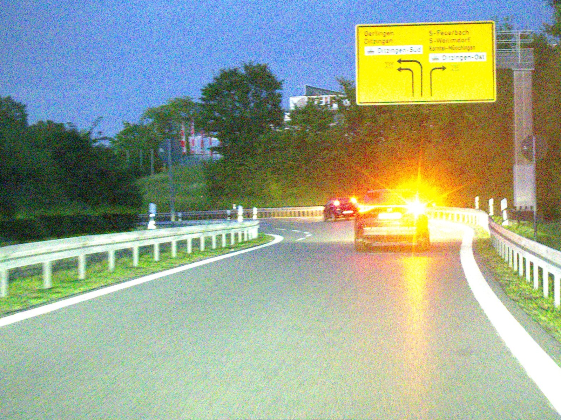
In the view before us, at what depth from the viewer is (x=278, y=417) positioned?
7846 millimetres

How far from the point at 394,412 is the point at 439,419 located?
1.31 ft

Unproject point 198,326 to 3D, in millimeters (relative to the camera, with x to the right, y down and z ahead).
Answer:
(-891, 1258, 13115)

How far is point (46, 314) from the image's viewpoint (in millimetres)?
14520

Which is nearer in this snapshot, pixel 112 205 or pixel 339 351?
pixel 339 351

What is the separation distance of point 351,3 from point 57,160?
2281cm

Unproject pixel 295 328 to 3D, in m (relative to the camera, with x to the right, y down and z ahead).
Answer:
(0.16, 1.28, 13.04)

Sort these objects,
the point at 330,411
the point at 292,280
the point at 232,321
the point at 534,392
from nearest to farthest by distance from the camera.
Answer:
1. the point at 330,411
2. the point at 534,392
3. the point at 232,321
4. the point at 292,280

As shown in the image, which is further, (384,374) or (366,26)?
(366,26)

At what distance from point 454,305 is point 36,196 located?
60.9ft

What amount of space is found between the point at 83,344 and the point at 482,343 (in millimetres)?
3835

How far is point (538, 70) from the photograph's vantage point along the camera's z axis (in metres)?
52.0

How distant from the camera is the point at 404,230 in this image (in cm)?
2908

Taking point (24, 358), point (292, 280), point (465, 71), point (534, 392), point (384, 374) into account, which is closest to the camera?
point (534, 392)

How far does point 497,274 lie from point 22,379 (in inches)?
518

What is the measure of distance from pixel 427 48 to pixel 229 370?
143 ft

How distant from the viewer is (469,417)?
789 centimetres

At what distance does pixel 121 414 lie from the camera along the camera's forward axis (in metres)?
8.00

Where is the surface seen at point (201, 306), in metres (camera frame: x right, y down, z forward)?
(-1.01, 1.23, 15.36)

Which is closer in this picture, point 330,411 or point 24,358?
point 330,411

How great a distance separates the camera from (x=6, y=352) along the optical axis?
1098 centimetres

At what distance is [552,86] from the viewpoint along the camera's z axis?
54.0m

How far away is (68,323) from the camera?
1356 centimetres
